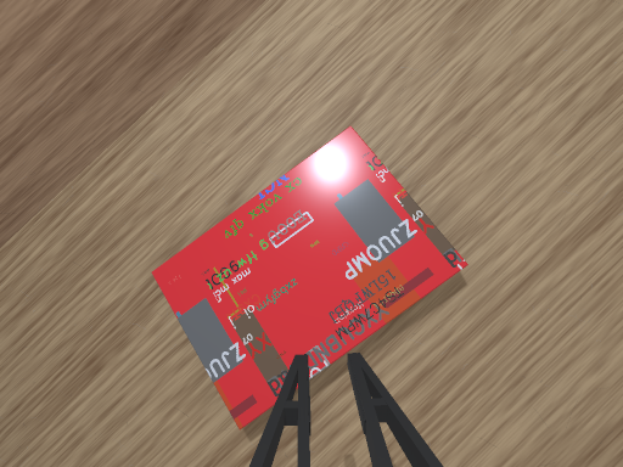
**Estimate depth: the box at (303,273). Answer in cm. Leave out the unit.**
23.8

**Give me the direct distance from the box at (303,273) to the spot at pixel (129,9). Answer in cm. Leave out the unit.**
54.1

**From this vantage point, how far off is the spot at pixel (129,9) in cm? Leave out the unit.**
50.7

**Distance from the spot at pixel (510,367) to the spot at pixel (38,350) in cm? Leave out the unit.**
38.5

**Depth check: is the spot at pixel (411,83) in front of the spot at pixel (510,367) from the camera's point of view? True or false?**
False.

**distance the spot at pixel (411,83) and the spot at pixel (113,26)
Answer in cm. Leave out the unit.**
49.7

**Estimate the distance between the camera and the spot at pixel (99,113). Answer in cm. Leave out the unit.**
59.5

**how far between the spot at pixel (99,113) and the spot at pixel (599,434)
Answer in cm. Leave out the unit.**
77.6

